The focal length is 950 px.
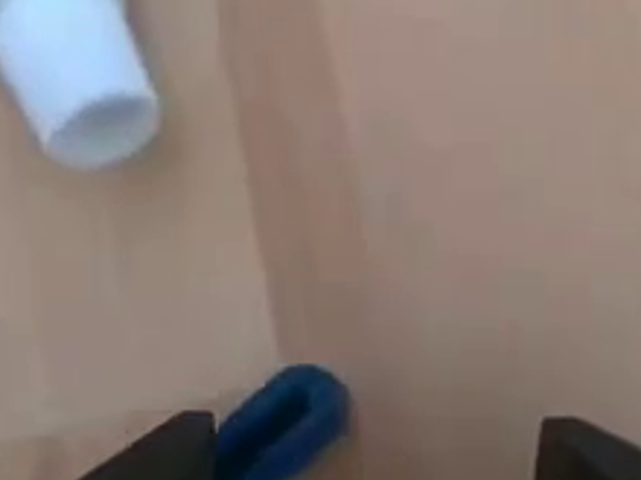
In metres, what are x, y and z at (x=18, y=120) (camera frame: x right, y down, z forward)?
(-0.042, -0.017, 0.132)

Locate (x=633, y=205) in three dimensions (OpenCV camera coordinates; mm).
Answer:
(38, -4, 117)

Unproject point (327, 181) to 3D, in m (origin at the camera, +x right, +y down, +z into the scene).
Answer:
(0.001, -0.007, 0.123)

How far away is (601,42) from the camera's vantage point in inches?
4.78

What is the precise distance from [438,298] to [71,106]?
5.1 cm

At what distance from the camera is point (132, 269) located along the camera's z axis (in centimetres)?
12.5

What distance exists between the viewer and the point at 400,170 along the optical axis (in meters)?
0.122

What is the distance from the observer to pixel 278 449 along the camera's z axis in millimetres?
113

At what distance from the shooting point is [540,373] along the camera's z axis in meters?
0.114

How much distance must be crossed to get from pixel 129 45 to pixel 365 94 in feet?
0.101

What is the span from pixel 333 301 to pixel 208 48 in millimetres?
39

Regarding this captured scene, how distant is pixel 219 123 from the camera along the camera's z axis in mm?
127

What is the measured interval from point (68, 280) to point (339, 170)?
3.9cm

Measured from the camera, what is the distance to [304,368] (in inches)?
4.57

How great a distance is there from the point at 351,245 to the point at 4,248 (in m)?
0.048

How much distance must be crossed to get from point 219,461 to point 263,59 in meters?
0.053

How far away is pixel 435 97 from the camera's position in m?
0.123

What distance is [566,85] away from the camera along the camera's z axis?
121 millimetres
